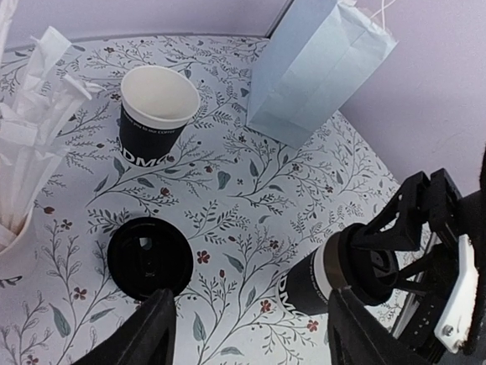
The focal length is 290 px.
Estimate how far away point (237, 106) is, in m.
0.52
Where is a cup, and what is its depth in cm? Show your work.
Position in the image: (161, 99)
Edges: (157, 164), (161, 66)
Size in the image = √((161 − 157)² + (164 − 66)²) = 98 px
Actual size ≈ 11.6 cm
Distance = focal length × actual size ÷ size in the image = 290 × 11.6 ÷ 98 = 34.3 cm
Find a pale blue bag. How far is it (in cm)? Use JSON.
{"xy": [325, 49], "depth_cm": 37.6}
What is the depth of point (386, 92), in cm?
67.5
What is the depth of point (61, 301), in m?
0.21
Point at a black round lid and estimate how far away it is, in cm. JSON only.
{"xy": [149, 255], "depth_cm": 27.9}
